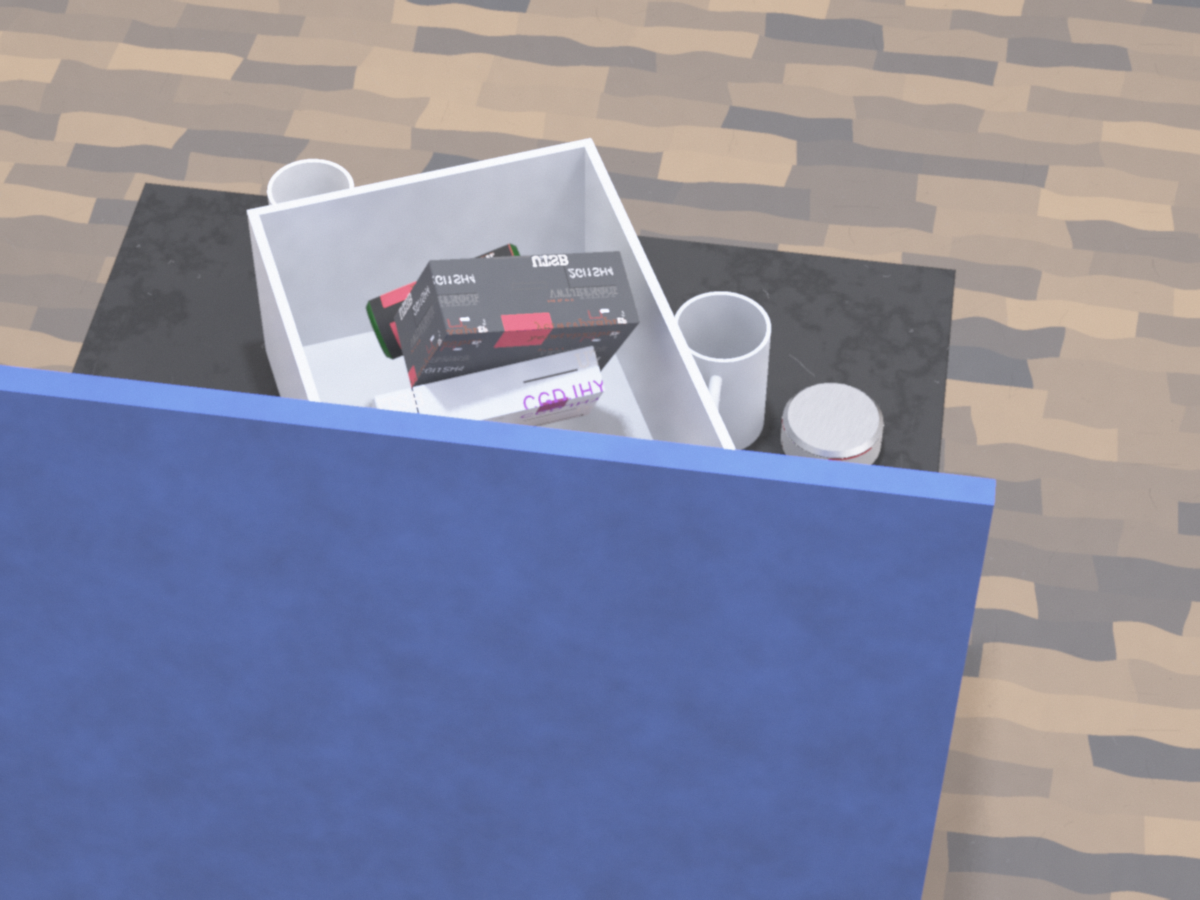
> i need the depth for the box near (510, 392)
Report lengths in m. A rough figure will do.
2.1 m
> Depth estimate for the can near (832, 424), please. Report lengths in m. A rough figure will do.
2.2 m
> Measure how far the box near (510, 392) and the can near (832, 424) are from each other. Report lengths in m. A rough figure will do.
0.3 m
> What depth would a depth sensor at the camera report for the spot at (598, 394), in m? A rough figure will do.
2.1 m
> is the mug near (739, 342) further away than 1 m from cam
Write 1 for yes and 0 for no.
1
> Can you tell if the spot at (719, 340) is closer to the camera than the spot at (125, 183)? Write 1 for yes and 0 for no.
1
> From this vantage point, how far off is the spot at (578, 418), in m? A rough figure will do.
2.2 m
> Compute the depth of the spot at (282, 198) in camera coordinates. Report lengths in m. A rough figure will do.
2.3 m
